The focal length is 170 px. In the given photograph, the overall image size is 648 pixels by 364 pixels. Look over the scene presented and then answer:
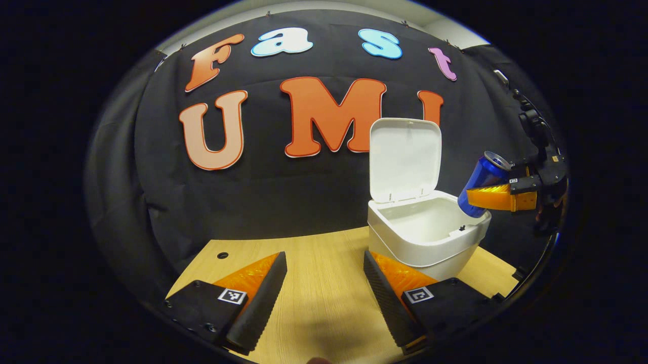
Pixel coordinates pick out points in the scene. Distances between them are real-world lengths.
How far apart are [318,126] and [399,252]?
44.8 centimetres

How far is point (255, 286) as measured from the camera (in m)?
0.078

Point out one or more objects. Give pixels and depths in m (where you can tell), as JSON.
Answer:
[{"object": "can", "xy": [482, 183]}, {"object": "wooden table", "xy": [313, 274], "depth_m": 0.437}, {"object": "white desktop bin", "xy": [426, 238]}]

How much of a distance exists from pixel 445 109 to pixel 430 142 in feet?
1.624

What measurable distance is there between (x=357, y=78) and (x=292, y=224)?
67.1 cm

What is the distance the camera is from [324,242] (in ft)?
1.971

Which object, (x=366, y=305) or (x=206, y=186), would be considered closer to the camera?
(x=366, y=305)

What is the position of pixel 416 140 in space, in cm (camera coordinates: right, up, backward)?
(21.1, 11.7, -31.2)

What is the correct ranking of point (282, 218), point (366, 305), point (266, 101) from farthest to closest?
point (282, 218)
point (266, 101)
point (366, 305)

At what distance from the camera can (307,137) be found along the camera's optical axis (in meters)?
0.492

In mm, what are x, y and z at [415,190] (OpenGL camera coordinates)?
(229, -14, -360)

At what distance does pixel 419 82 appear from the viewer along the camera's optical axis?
1.554 ft

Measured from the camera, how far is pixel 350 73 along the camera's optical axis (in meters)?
0.430

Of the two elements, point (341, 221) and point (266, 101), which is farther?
point (341, 221)

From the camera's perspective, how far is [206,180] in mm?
486

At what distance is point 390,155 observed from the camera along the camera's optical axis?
1.054ft

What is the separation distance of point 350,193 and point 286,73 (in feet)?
1.781

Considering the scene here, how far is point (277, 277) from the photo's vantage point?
0.105 meters
